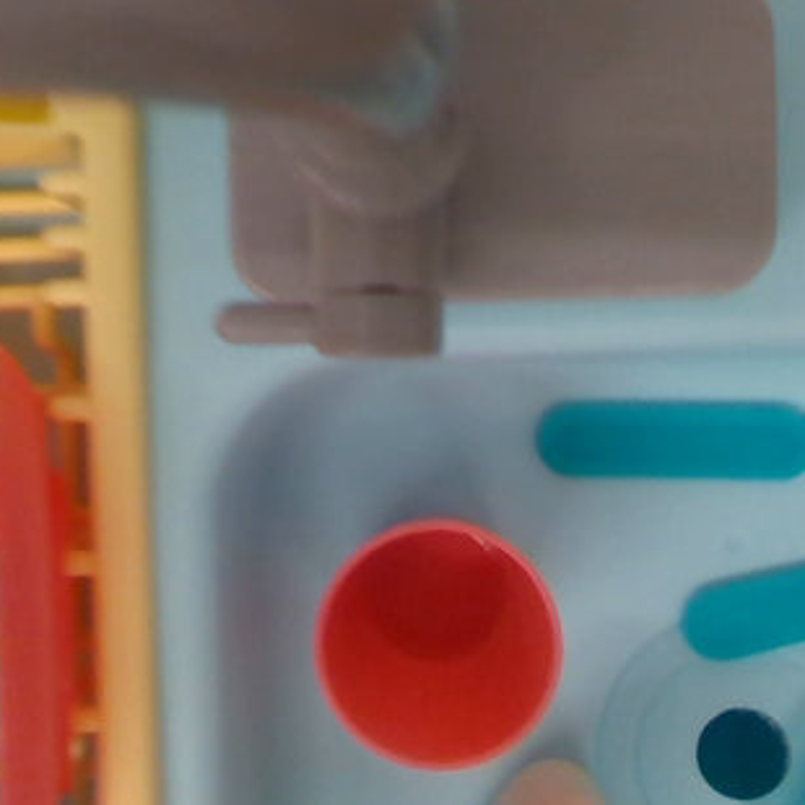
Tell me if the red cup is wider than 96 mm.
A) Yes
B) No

B)

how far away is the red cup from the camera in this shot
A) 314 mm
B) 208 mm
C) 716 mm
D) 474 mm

A)

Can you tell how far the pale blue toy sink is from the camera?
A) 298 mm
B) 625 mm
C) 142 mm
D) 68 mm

A)

